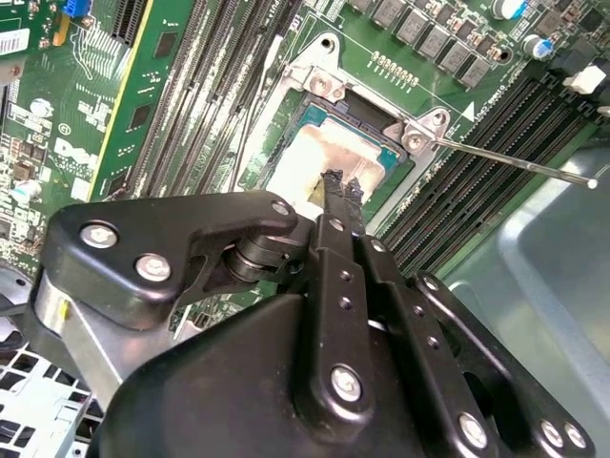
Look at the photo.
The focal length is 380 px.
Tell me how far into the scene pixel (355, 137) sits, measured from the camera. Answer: It's about 6.2 inches away.
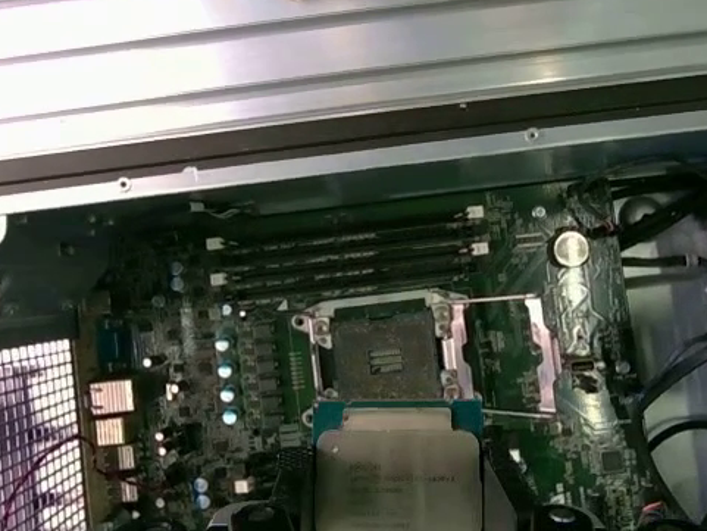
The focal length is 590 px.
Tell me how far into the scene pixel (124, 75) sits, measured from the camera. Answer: It's about 14.7 inches away.
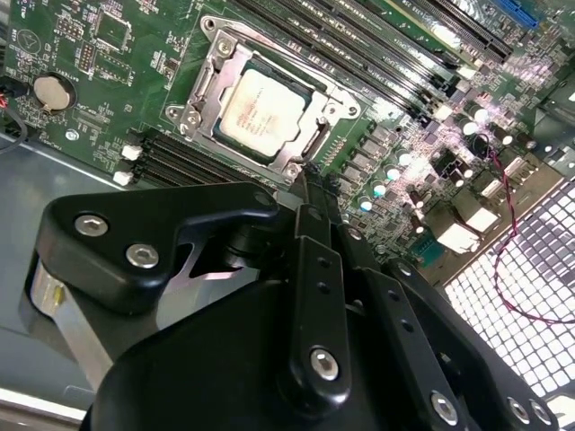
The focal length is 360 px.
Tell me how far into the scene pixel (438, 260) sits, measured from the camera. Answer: It's about 10.2 inches away.
